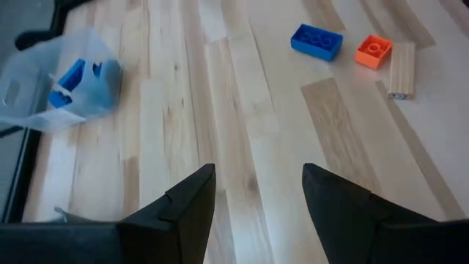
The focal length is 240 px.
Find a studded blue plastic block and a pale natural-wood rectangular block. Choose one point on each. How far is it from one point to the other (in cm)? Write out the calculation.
Studded blue plastic block: pixel (315, 41), depth ≈ 34.0 cm
Pale natural-wood rectangular block: pixel (401, 90), depth ≈ 27.8 cm
Gap in the image plane ≈ 11.5 cm
Depth gap = 34.0 - 27.8 = 6.2 cm
Straight-line distance = √(gap in the image plane² + depth gap²) = √(11.5² + 6.2²) = 13.1 cm
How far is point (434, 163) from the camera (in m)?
0.252
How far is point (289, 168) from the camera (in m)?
0.296
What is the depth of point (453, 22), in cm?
30.6
